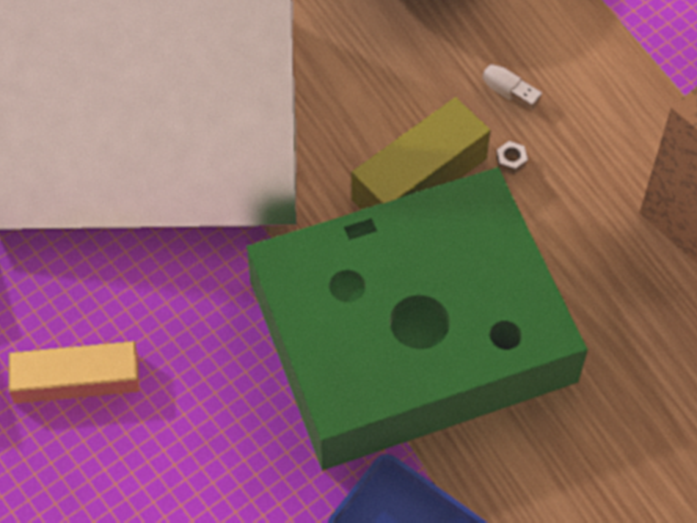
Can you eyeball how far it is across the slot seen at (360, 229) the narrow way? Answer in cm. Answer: 0.7
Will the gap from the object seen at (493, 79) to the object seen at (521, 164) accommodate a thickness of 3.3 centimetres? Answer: nope
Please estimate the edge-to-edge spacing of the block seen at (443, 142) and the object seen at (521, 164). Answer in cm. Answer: 0.5
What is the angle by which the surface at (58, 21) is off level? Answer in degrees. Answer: 56
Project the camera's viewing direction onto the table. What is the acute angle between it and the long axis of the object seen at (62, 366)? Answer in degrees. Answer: 83
